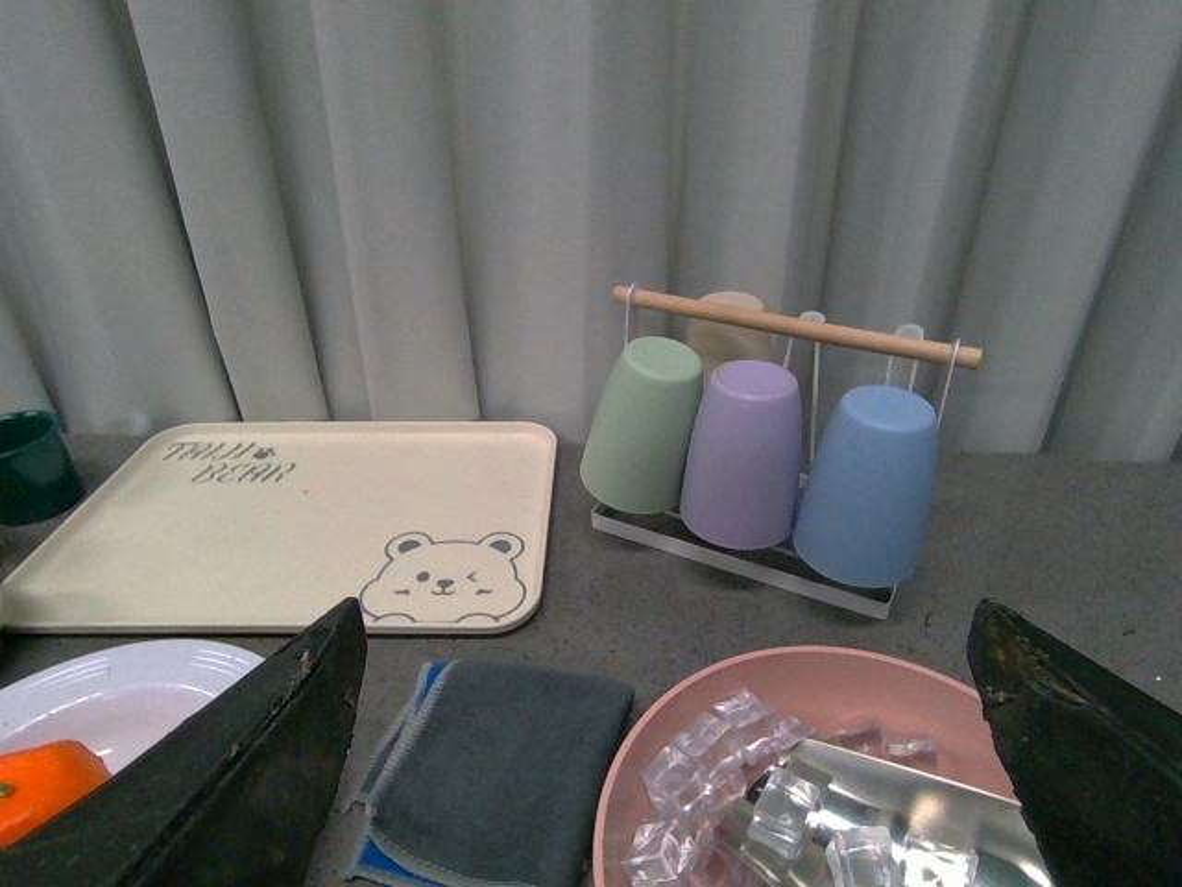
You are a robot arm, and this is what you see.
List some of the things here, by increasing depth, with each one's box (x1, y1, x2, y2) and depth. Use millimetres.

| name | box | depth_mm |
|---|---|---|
| clear ice cube | [744, 769, 824, 865] | 296 |
| clear ice cube | [643, 745, 713, 820] | 310 |
| clear ice cube | [885, 734, 938, 772] | 323 |
| clear ice cube | [672, 711, 744, 774] | 323 |
| clear ice cube | [713, 689, 778, 765] | 329 |
| orange fruit | [0, 741, 109, 846] | 334 |
| clear ice cube | [829, 721, 885, 758] | 335 |
| pink bowl | [593, 647, 1014, 887] | 344 |
| dark gray cloth | [353, 660, 633, 887] | 380 |
| white plate | [0, 639, 262, 774] | 420 |
| blue cup | [792, 384, 938, 588] | 428 |
| purple cup | [680, 360, 802, 551] | 457 |
| green cup | [580, 336, 702, 514] | 493 |
| cup drying rack | [591, 285, 983, 619] | 518 |
| beige cup | [685, 290, 774, 384] | 558 |
| cream cutting board | [0, 421, 556, 634] | 590 |
| green cup | [0, 410, 83, 527] | 601 |

